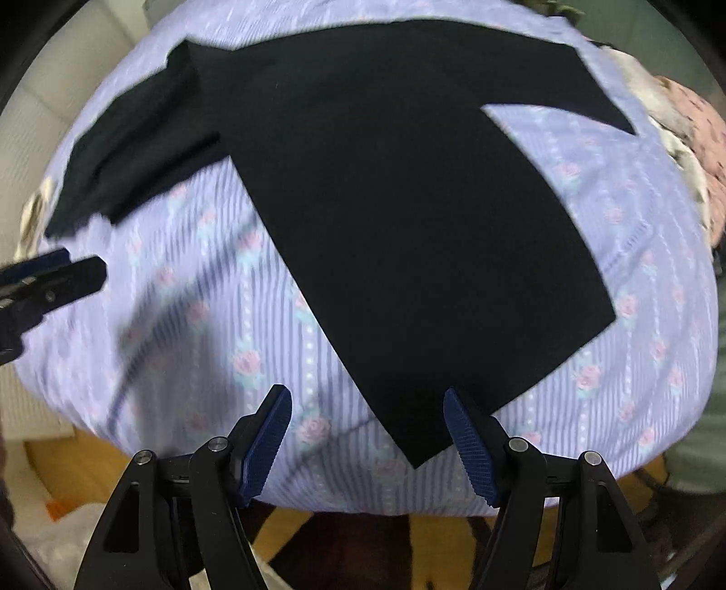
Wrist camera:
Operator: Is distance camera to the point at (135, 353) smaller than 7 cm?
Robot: no
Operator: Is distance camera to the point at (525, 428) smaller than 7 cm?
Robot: no
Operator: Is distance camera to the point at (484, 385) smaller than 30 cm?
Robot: yes
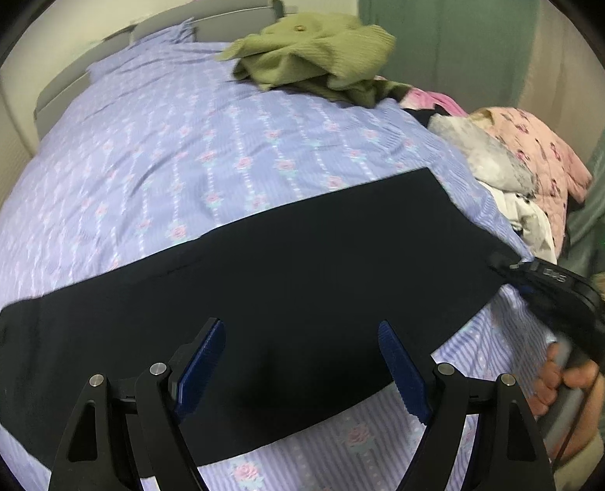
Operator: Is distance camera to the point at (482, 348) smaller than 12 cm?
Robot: no
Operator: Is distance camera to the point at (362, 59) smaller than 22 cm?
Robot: no
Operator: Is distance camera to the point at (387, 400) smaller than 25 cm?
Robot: yes
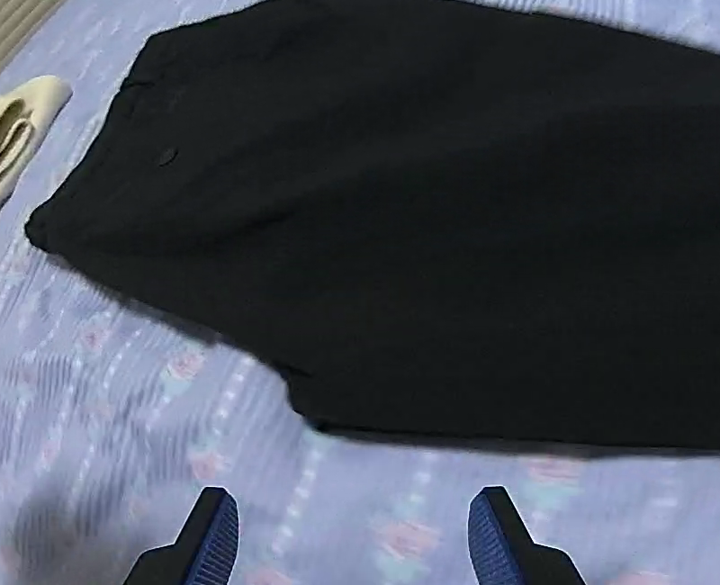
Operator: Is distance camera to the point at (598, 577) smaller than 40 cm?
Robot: yes
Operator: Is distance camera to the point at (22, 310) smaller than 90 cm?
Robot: yes
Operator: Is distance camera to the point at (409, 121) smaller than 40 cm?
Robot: yes
